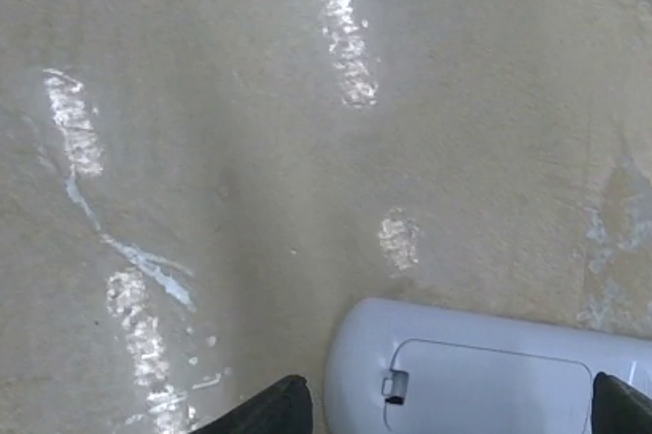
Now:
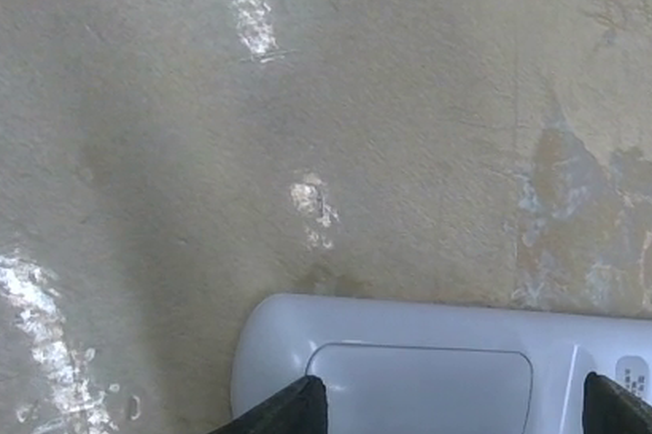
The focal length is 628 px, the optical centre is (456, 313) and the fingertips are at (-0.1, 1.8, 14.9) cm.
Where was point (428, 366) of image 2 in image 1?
[494, 369]
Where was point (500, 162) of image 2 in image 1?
[571, 196]
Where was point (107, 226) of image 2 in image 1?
[235, 235]
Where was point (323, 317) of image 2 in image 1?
[405, 320]
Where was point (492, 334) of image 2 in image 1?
[554, 345]
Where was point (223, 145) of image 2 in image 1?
[333, 172]
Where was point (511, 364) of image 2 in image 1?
[569, 373]
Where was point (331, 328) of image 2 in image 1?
[411, 329]
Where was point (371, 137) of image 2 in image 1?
[458, 169]
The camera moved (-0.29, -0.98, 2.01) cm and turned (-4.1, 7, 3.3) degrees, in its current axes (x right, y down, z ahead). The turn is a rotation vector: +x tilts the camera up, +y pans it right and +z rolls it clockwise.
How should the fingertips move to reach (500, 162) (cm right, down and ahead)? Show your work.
Match in image 1: (571, 196)
Lens distortion: small
Corrected for the turn = (571, 196) rotated by (4.1, -7, -3.3) degrees = (486, 146)
Disparity in y = 146 - 162 = -16 px
Pixels from centre = 146 - 313 = -167 px
Depth = (focal length · move down - pixels from centre · move ahead) / disparity = (628 · (-0.98) - (-167) · 2.01) / (-16) = (-615.44 - (-335.67)) / (-16) = -279.77 / (-16) = 17.5 cm
Right of the camera = (x - centre x) · depth / focal length = (500 - 456) · 17.5 / 628 = 1.2 cm
Down from the camera = (y - centre y) · depth / focal length = (162 - 313) · 17.5 / 628 = -4.2 cm
Offset = (right, down, depth) - fingertips = (1.2, -4.2, 17.5) - (-0.1, 1.8, 14.9) = (1.3, -6.0, 2.6) cm
Between the fingers? no
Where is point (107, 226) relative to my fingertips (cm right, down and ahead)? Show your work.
Match in image 1: (235, 235)
Lens distortion: small, but the shift is too small to rely on once the turn is undone
Depth by eye ≈ 14.8 cm
Right of the camera = (x - centre x) · depth / focal length = (107 - 456) · 14.8 / 628 = -8.2 cm
Down from the camera = (y - centre y) · depth / focal length = (226 - 313) · 14.8 / 628 = -2.1 cm
Offset = (right, down, depth) - fingertips = (-8.2, -2.1, 14.8) - (-0.1, 1.8, 14.9) = (-8.1, -3.9, -0.1) cm
Between the fingers? no
